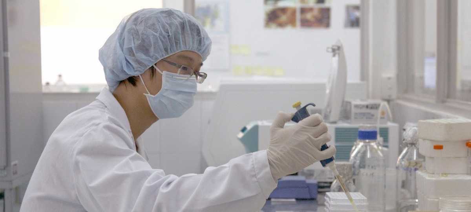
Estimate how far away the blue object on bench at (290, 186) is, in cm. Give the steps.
Edge pixels: (270, 194), (317, 195)
Actual size ≈ 17.2 cm
Size in the image = √((317 - 270)² + (195 - 194)²) = 47 px
Focal length ≈ 550 px
Depth = focal length · actual size / size in the image = 550 · 17.2 / 47 = 201.3 cm
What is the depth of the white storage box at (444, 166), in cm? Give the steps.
Edge pixels: (424, 165), (469, 165)
Actual size ≈ 12.7 cm
Size in the image = 469 - 424 = 45 px
Depth = focal length · actual size / size in the image = 550 · 12.7 / 45 = 155.2 cm
